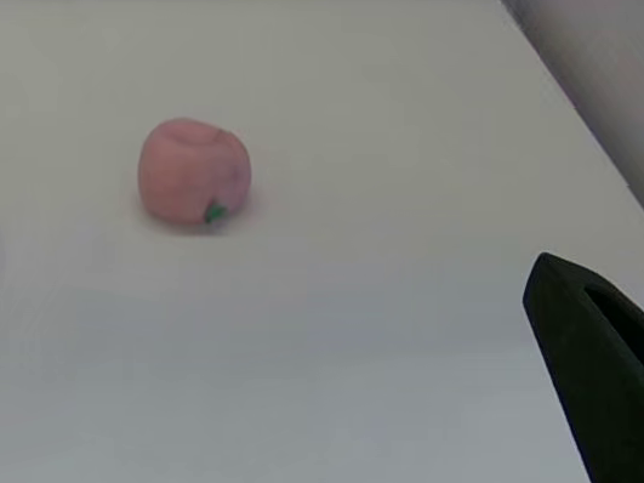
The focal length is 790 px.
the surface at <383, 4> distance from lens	26.7 in
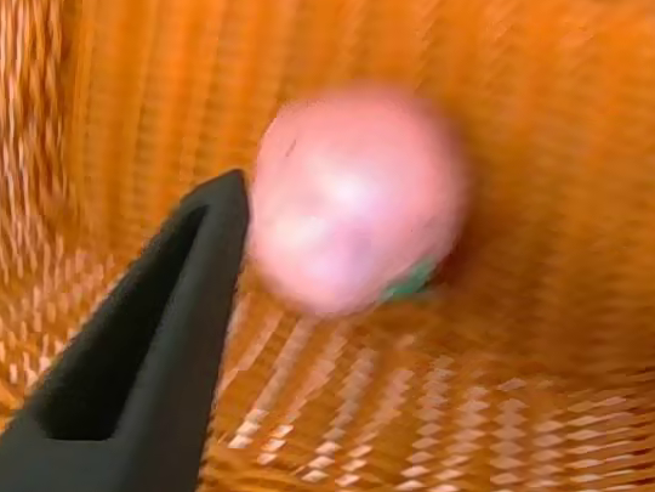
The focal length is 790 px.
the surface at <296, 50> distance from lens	10.8 in
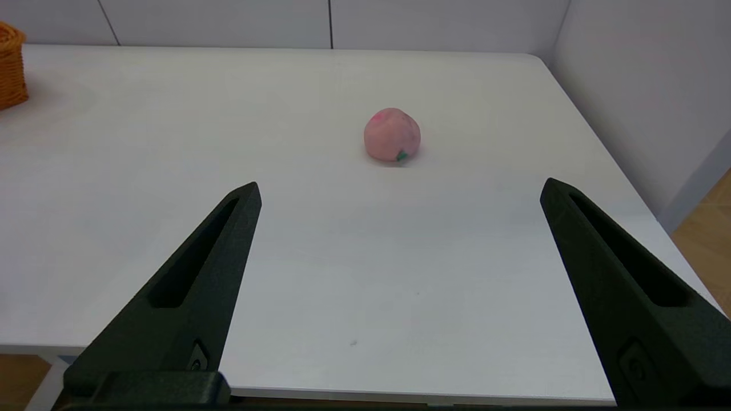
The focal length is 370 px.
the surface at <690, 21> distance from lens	14.1 in
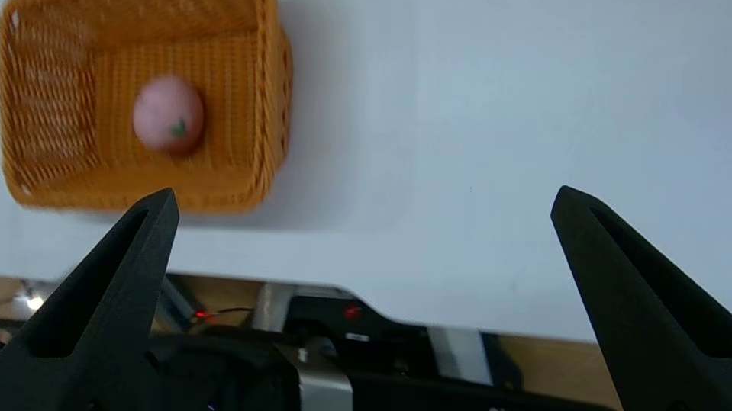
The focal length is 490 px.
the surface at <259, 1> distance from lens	14.2 in
